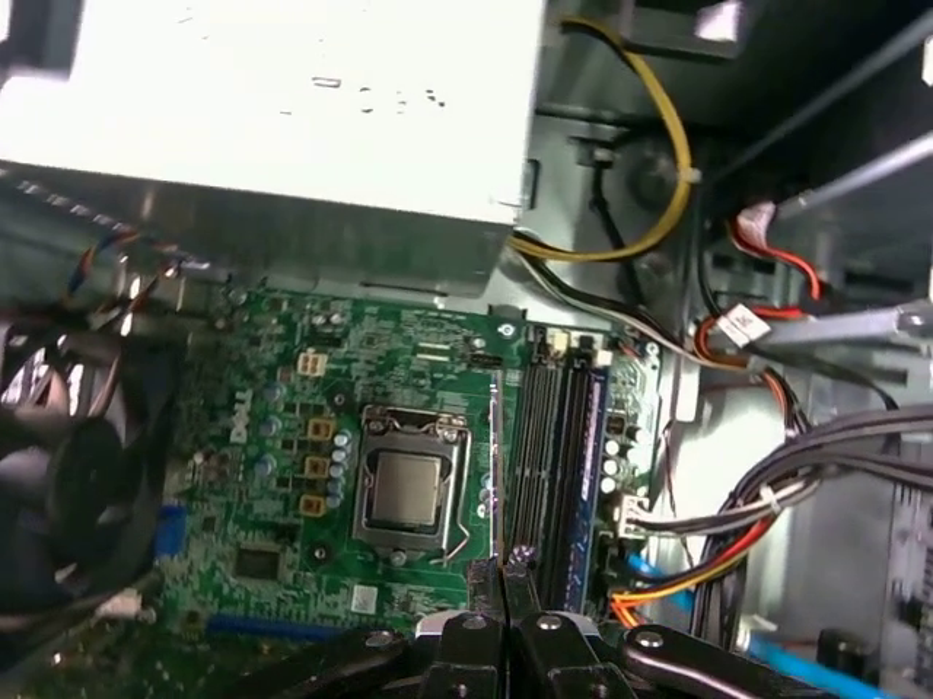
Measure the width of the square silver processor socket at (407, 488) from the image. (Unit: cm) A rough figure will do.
3 cm

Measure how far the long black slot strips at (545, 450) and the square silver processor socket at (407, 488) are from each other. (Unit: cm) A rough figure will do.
7 cm

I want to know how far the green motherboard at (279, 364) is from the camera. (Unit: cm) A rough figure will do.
28 cm

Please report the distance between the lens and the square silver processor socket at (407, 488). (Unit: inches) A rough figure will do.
11 in

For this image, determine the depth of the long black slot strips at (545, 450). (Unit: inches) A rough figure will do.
11 in

